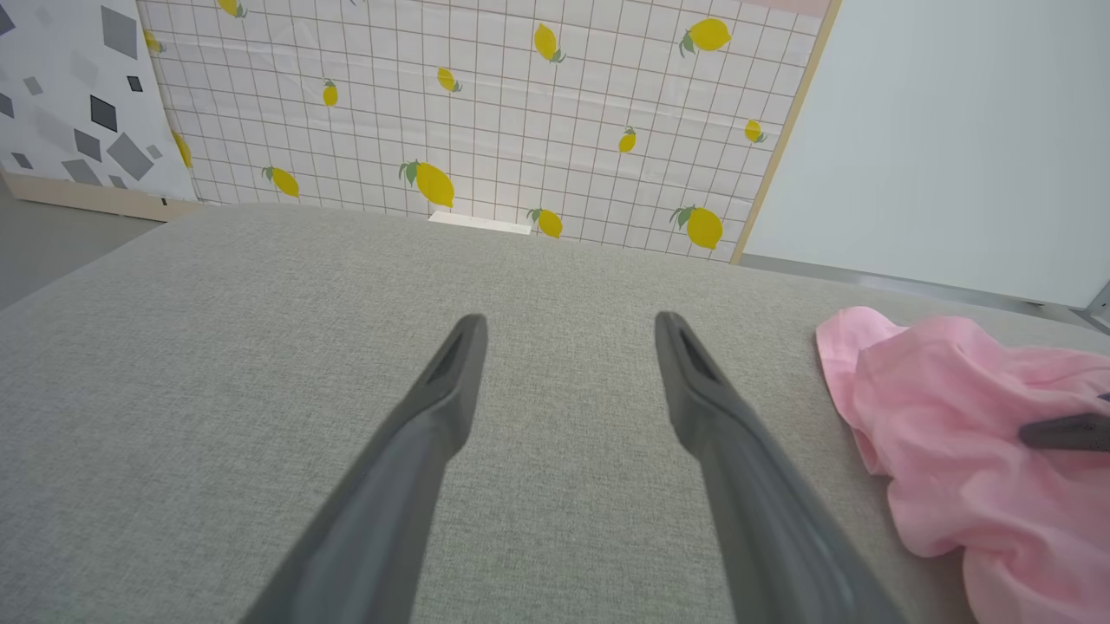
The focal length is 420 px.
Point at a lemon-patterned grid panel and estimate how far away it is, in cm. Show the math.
Position in the image: (485, 102)
Edge pixels: (173, 130), (785, 130)
Apparent size = 785 - 173 = 612 px
Real size: about 123.3 cm
Distance = focal length * real size / apparent size = 420 * 123.3 / 612 = 84.6 cm
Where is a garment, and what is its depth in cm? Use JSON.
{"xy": [936, 434], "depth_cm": 18.4}
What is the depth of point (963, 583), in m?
0.17
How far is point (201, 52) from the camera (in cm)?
76.4
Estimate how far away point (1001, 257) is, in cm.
102.7
